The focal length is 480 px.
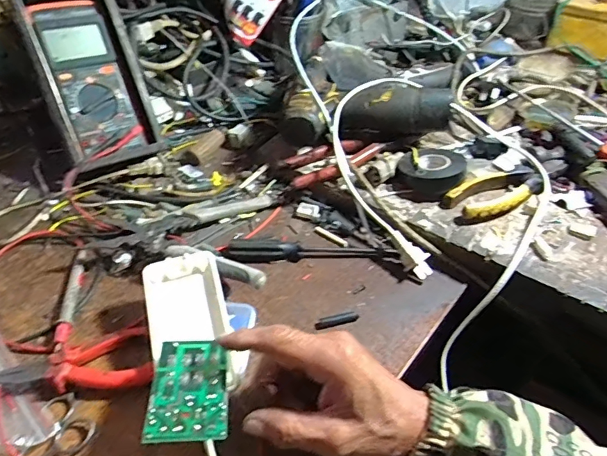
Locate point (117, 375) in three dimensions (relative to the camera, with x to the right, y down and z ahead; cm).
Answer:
(-14.6, 11.5, 37.1)

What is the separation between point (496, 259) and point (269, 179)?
27.2 centimetres

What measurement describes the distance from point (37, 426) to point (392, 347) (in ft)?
0.939

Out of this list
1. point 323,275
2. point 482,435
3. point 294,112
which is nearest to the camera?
point 482,435

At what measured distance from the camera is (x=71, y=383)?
0.373 m

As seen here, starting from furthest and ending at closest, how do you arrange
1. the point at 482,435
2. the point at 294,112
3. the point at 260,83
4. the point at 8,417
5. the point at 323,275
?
the point at 260,83, the point at 294,112, the point at 323,275, the point at 8,417, the point at 482,435

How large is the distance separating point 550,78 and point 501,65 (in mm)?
72

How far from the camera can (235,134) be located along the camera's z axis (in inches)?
24.47

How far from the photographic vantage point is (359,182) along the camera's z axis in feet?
1.706

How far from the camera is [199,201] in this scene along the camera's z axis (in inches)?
21.46

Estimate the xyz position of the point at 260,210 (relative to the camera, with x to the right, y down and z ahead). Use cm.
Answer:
(-4.9, -2.0, 54.5)

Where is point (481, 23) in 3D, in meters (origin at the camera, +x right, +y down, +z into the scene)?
(0.338, -0.388, 0.901)

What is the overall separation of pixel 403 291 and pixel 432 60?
0.474 metres

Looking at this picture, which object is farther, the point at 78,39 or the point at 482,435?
the point at 78,39

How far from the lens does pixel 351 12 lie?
2.423ft

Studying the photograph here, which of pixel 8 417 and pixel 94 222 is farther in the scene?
pixel 94 222

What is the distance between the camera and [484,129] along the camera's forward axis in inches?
23.54

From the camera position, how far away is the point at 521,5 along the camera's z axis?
0.920 meters

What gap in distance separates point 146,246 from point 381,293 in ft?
0.768

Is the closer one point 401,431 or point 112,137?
point 401,431

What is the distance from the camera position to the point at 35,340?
0.405 metres

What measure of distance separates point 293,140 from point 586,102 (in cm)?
42.7

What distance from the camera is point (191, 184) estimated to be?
563 mm
